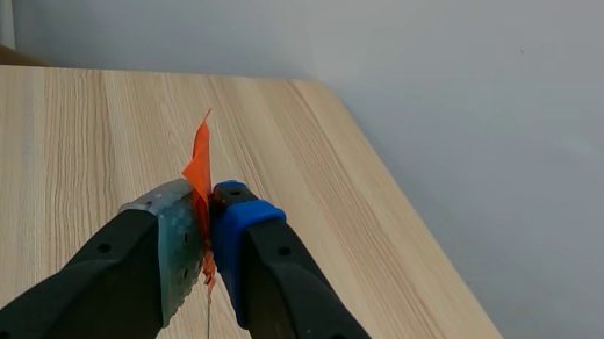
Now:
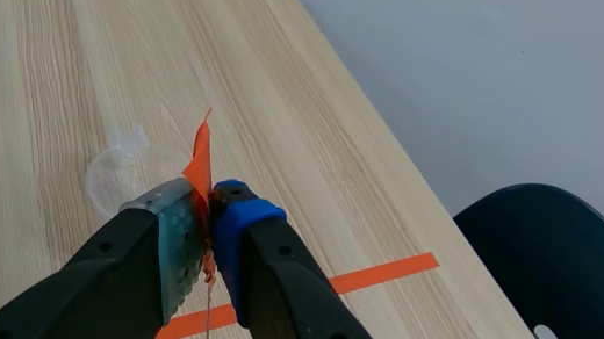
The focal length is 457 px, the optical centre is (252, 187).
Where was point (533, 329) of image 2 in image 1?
out of view
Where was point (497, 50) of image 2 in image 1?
[581, 183]
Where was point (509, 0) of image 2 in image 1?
[598, 133]
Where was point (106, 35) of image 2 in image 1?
[147, 176]
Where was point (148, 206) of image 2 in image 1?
on the gripper
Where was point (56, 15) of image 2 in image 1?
[92, 152]
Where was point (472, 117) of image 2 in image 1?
[546, 250]
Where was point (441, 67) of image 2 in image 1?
[513, 196]
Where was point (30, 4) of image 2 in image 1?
[64, 137]
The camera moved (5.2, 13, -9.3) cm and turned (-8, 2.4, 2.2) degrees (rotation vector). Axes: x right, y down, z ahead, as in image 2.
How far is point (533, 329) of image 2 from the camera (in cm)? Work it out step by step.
Match in image 1: out of view, so can't triangulate
Depth by eye ~ 56.5 cm
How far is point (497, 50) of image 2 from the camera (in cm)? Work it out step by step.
Match in image 1: (581, 183)
Lens distortion: too large to triangulate
Depth by eye ~ 87.4 cm
